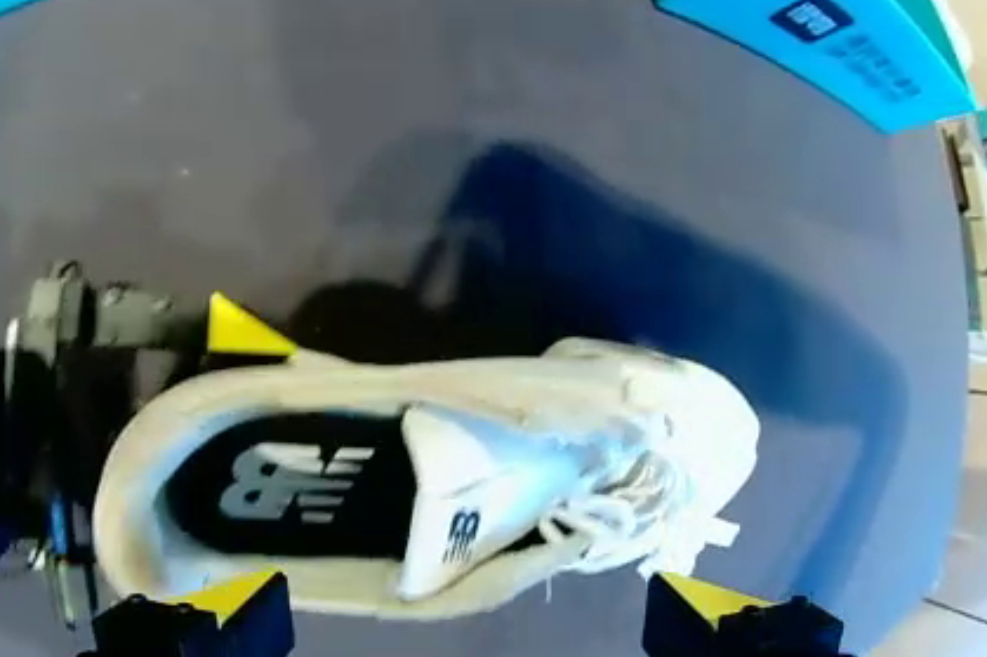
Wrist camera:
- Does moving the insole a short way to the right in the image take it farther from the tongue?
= no
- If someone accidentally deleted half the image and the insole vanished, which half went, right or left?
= left
